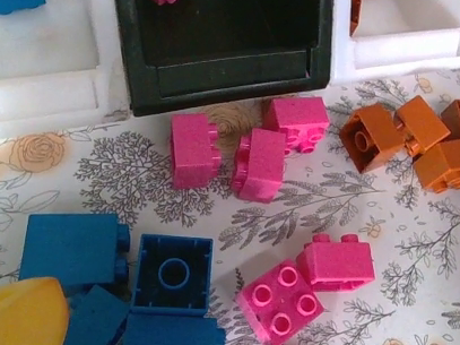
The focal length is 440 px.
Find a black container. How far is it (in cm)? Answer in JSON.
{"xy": [250, 35], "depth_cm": 31.5}
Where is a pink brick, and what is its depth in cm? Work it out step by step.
Location: (277, 303)
Edge pixels: (250, 324), (308, 285)
Size in pixels = √((308 - 250)² + (324 - 285)²) = 70 px
Physical size ≈ 3.4 cm
Depth = focal length × physical size / size in pixels = 440 × 3.4 / 70 = 21.4 cm
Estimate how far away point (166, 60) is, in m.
0.235
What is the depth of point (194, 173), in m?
0.234
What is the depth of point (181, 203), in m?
0.247
